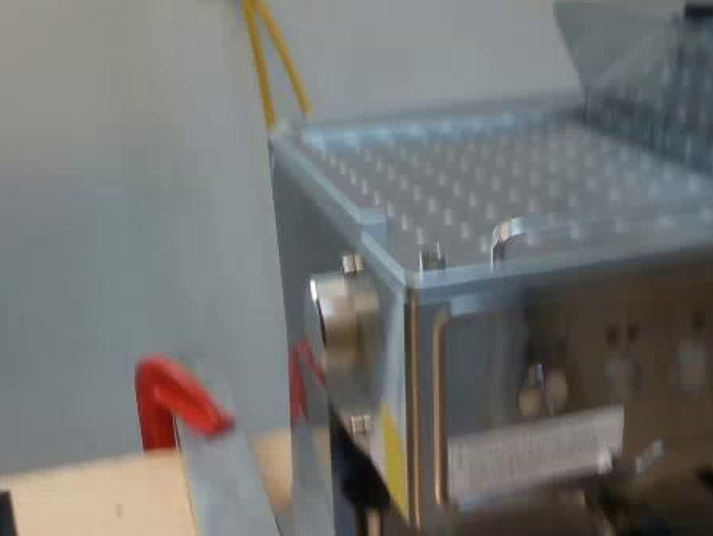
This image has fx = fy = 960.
depth from camera for the wooden counter at (81, 522)
A rough figure will do.

Approx. 715mm.

Which object, the surface at (404, 241) or the surface at (170, 455), has more distance to the camera?

The surface at (170, 455).

What depth does the camera see the steel coffee machine at (556, 317) at? A rough figure will do.

Approx. 322mm.

Estimate the camera's range to the surface at (99, 287). A rough figure will do.

Approx. 890mm.

Distance of the surface at (65, 267) from camera < 590mm?

No.

Along the viewing direction, how far away is the surface at (206, 40)? A rough figure will do.

Approx. 869mm.

The surface at (170, 455) from the wooden counter at (81, 522), distance? A rough figure will do.

Approx. 99mm.

I'd like to know which is nearer the camera: the surface at (412, 413) or the surface at (11, 11).

The surface at (412, 413).

